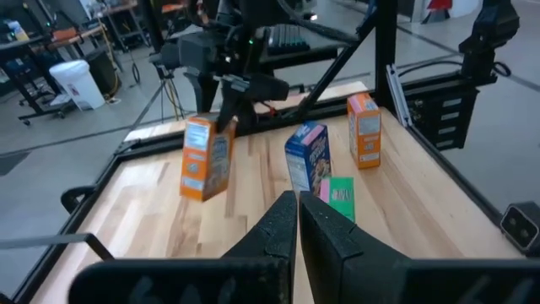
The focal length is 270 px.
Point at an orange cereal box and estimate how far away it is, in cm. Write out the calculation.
Pixel: (207, 155)
Opposite edges: (201, 200), (212, 114)
Size in pixels = √((212 - 201)² + (200 - 114)²) = 87 px
Physical size ≈ 13.3 cm
Distance from the camera = focal length × physical size / size in pixels = 270 × 13.3 / 87 = 41.3 cm
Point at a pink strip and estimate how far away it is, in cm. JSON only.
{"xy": [317, 129], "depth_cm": 45.0}
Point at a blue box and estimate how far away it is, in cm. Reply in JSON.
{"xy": [306, 144], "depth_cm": 42.5}
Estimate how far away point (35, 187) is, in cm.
238.8
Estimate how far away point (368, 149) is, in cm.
50.6
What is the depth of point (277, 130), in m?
0.72
